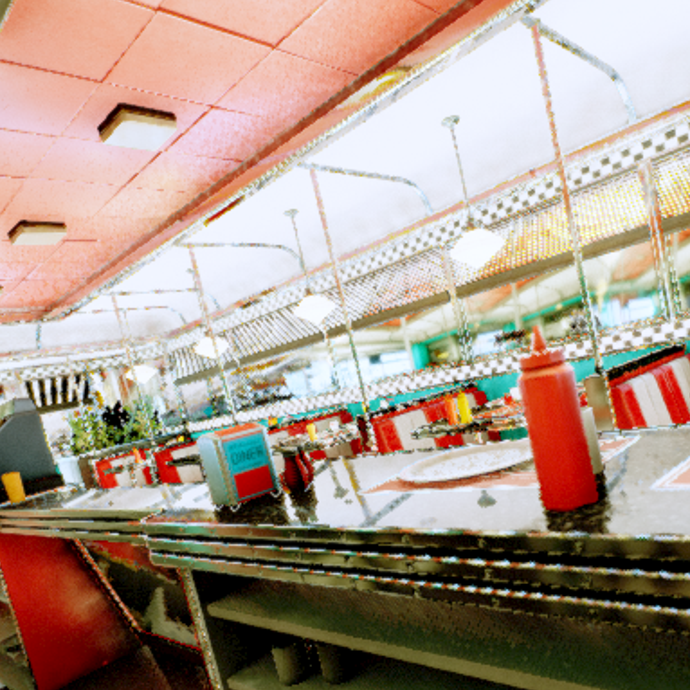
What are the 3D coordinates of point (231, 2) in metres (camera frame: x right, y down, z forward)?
(-0.50, -1.57, 3.06)

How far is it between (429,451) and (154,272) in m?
6.32

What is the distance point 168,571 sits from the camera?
249 cm

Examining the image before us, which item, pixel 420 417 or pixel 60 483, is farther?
pixel 420 417

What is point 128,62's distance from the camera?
132 inches

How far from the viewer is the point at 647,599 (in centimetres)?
55

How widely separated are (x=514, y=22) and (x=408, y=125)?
1.34 metres

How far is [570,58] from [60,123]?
3197mm

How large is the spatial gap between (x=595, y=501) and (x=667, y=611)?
19 centimetres

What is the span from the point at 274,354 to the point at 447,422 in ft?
13.8

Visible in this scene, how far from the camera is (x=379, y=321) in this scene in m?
6.63

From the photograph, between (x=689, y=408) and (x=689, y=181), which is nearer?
(x=689, y=408)

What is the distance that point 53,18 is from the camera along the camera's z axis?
9.69 ft

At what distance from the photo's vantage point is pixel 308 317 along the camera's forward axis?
5.84 meters

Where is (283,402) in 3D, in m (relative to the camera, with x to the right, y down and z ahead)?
(-0.81, 0.85, 8.11)

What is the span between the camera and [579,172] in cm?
485

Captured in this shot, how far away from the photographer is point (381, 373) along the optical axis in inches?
267

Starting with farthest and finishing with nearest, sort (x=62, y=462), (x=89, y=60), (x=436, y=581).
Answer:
(x=62, y=462) > (x=89, y=60) > (x=436, y=581)

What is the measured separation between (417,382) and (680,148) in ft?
10.7

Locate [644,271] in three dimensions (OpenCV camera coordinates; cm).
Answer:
(243, -58, 456)

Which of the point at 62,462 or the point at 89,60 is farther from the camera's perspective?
the point at 62,462

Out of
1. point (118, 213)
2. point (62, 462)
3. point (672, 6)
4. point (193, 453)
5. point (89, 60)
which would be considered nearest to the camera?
point (89, 60)

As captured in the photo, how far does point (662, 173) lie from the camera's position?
4.38m
